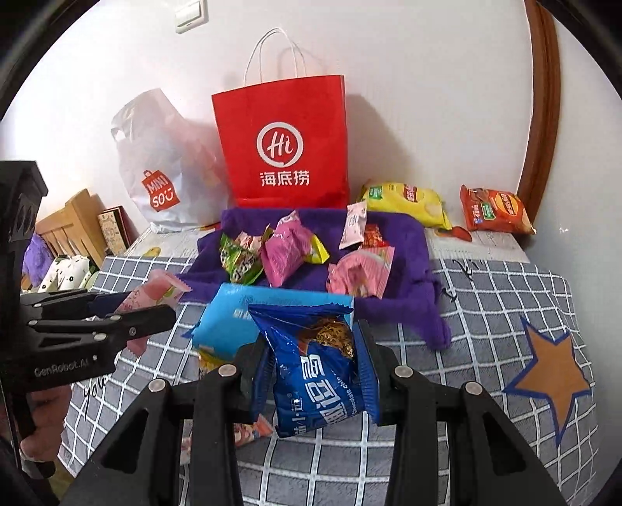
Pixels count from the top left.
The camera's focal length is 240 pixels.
Q1. Give the 3D distance separating the surface at 335,60 and the surface at 412,165. I need it in millimetres.
A1. 284

Q2. Is the surface at 336,162 more than 290 millimeters from where the picture was taken? True or false?
A2. true

Q3. Estimate the camera's range to the surface at 386,143. I need it in millimetres.
A3. 451

Q4. At what distance from the camera does the surface at 389,389 appear? I need it in millimetres.
A4. 69

